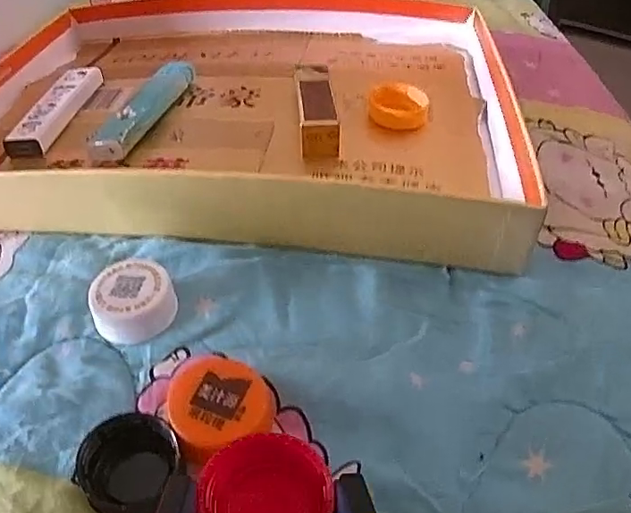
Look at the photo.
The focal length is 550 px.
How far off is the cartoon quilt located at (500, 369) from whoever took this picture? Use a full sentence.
The cartoon quilt located at (500, 369) is at a depth of 16.8 centimetres.

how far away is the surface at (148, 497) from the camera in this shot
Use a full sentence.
From the lens, the surface at (148, 497) is about 13.1 centimetres away.

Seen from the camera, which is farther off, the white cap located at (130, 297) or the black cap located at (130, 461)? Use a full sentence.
Of the two, the white cap located at (130, 297) and the black cap located at (130, 461), the farther is the white cap.

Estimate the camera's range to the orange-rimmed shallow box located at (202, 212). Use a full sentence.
The orange-rimmed shallow box located at (202, 212) sits 20.0 centimetres from the camera.

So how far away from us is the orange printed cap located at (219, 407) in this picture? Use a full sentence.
From the look of it, the orange printed cap located at (219, 407) is 14.4 centimetres from the camera.

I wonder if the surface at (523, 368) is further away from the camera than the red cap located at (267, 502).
Yes.

